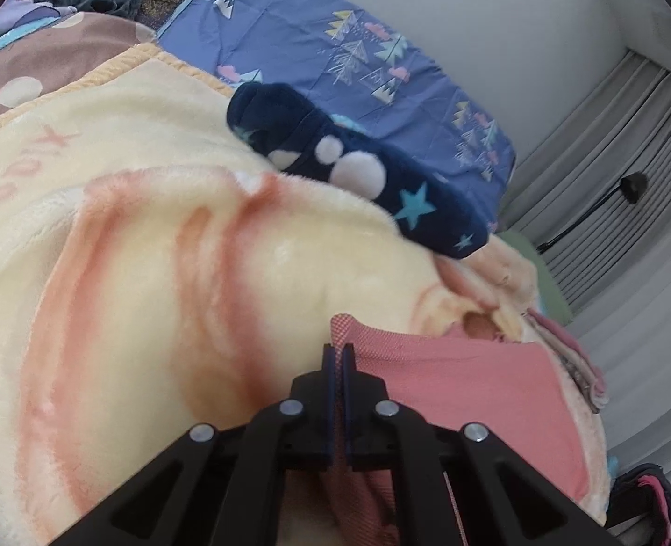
Question: Say which is nearer to the lens: the blue patterned sheet @ (x=336, y=51) or the pink knit garment @ (x=466, y=383).
Answer: pink knit garment

Question: the depth at the surface at (x=517, y=322) (cm)? Digits only.
Answer: 38.1

Question: So how much further back is the surface at (x=500, y=130) than the cream fleece blanket @ (x=157, y=271), then (cm)? Digits only.
Answer: 94.9

Question: Which of the surface at (x=206, y=111) and the surface at (x=342, y=342) is at the front, depth-wise?
Answer: surface at (x=342, y=342)

Question: distance the cream fleece blanket @ (x=157, y=271) and the blue patterned sheet @ (x=336, y=51)
In cm, please. Digits only.
Answer: 90.7

Question: What's the camera depth reading for the surface at (x=197, y=304) (cm)? Digits only.
Answer: 11.4

Question: The surface at (x=509, y=189) vs the surface at (x=292, y=435): how much deeper into the scene is the first (cm)? Digits only.
Answer: 137.1

Question: Distance, the surface at (x=206, y=111) to the pink knit garment @ (x=466, y=383) (cm)? Digits only.
Answer: 41.4

